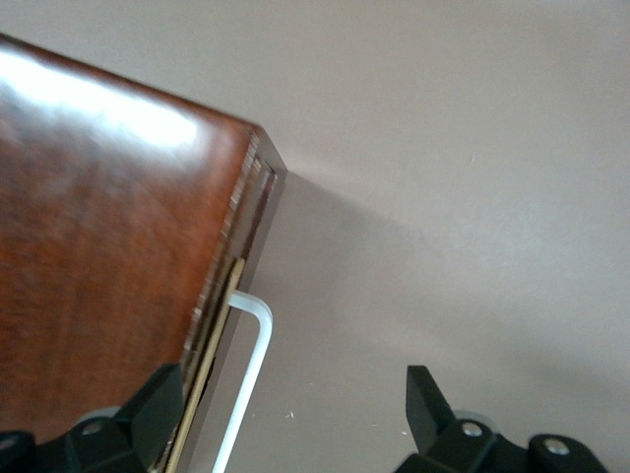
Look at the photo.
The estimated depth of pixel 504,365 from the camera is 40cm.
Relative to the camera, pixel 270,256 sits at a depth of 38cm.
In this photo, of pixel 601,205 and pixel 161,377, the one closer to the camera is pixel 161,377.
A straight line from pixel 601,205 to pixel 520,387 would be 20cm long.
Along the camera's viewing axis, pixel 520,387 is 40cm out.
